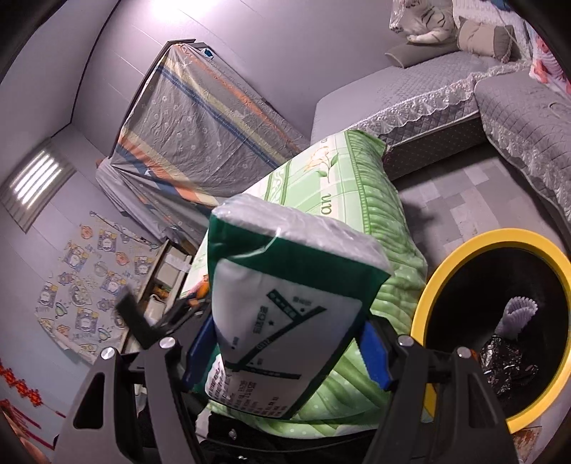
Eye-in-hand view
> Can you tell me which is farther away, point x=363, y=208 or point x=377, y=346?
Point x=363, y=208
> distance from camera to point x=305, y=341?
9.5 centimeters
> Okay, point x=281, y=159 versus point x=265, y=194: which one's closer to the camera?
Point x=265, y=194
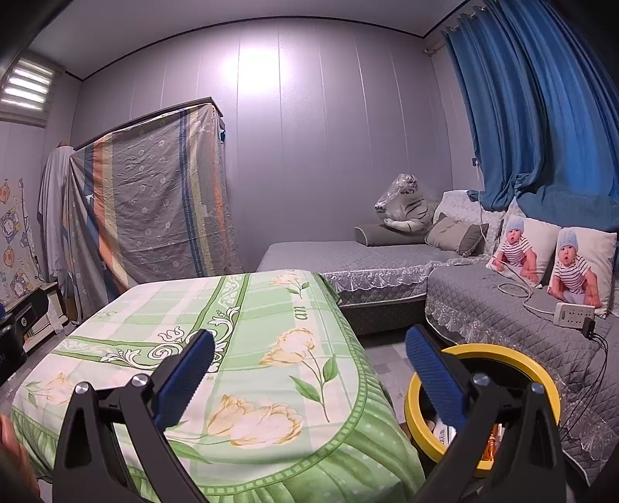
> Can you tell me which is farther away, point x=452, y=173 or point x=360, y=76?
Point x=452, y=173
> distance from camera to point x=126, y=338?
38.9 centimeters
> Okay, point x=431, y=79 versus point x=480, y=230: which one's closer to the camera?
Point x=480, y=230
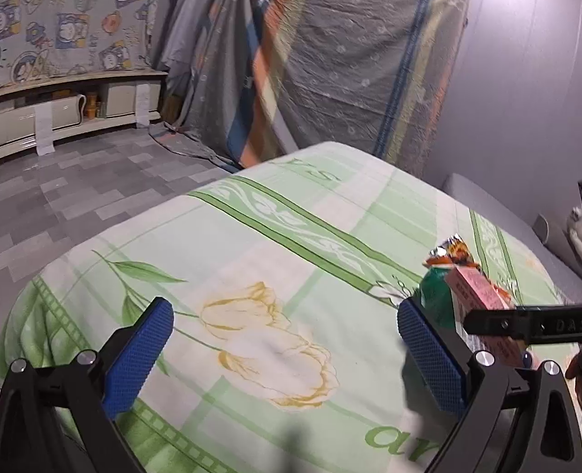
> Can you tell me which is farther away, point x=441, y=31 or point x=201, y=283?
Point x=441, y=31
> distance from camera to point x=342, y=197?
42.7 centimeters
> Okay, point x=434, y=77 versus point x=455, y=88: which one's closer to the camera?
Point x=434, y=77
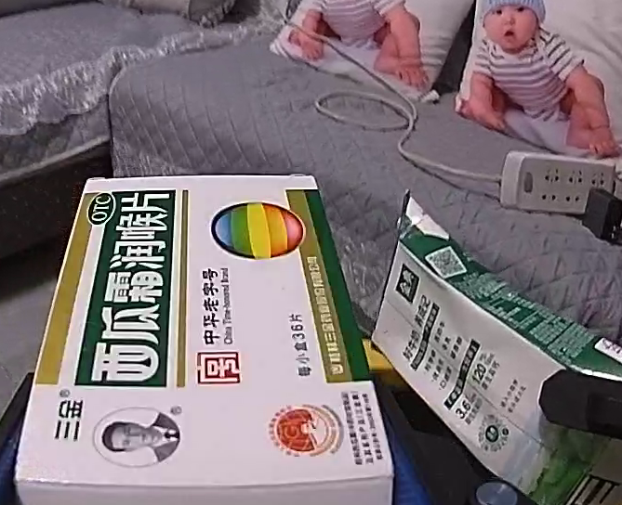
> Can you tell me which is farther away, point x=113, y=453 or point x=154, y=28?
Point x=154, y=28
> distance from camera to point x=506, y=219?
73.2 centimeters
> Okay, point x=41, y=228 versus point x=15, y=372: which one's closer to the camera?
Point x=15, y=372
